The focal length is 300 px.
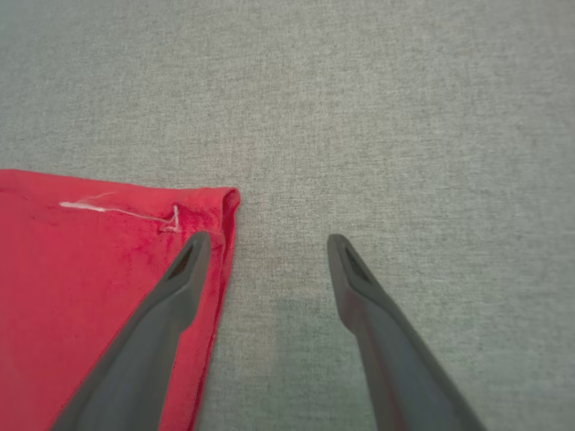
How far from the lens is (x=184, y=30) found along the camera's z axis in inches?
6.61

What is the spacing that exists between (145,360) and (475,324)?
116 millimetres

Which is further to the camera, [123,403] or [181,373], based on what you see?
[181,373]

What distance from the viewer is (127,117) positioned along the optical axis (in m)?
0.153

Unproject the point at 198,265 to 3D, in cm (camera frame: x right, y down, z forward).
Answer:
(-2.8, 1.6, 8.9)

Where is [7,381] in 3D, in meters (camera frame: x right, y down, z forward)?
(-0.134, 0.080, 0.124)

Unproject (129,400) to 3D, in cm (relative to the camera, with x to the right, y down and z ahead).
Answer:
(-3.0, 3.6, 5.4)

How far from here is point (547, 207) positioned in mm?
125

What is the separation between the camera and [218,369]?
12.0cm

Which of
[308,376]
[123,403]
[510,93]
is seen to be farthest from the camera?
[510,93]

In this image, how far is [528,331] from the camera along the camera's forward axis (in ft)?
0.378

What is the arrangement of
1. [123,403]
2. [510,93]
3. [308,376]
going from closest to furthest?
[123,403] → [308,376] → [510,93]

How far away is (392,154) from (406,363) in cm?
9.4

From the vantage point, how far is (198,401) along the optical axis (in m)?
0.117

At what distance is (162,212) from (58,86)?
0.117m

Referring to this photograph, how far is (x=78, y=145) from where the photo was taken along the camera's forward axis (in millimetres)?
152

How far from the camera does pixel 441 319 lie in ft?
0.388

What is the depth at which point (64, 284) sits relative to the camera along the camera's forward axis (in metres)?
0.132

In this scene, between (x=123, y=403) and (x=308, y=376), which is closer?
(x=123, y=403)

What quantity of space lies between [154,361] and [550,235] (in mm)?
148

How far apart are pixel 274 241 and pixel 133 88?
12.0cm

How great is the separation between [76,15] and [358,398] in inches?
11.07
